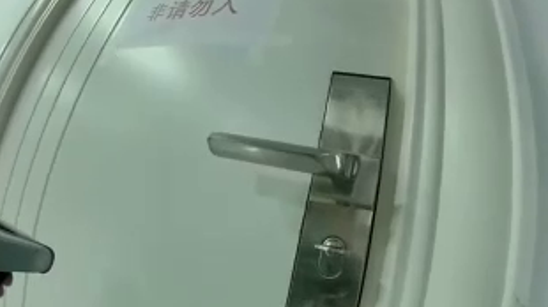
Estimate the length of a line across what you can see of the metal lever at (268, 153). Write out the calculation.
Actual size ≈ 13.3 cm
Endpoints: (207, 141), (358, 172)
Size in the image = √((358 - 207)² + (172 - 141)²) = 154 px
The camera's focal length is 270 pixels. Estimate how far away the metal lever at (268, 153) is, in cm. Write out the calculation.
Depth = focal length × actual size / size in the image = 270 × 13.3 / 154 = 23.3 cm
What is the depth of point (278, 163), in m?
0.22
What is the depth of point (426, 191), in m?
0.23
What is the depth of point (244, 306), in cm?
25.5
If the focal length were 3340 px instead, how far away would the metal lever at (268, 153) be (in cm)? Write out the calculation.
Depth = focal length × actual size / size in the image = 3340 × 13.3 / 154 = 288.5 cm
